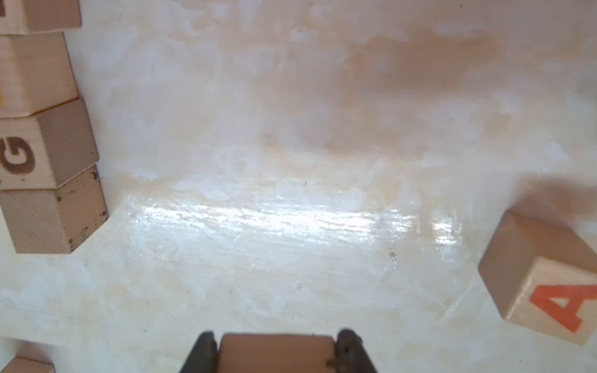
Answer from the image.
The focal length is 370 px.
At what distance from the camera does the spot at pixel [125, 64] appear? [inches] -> 6.1 inches.
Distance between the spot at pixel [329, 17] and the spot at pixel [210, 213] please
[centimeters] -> 10.0 centimeters.
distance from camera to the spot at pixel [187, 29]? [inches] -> 5.8 inches.
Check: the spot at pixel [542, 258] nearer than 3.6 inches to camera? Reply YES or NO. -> NO.
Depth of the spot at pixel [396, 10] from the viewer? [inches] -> 5.4 inches.
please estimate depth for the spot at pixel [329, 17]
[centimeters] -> 14.0 centimeters.
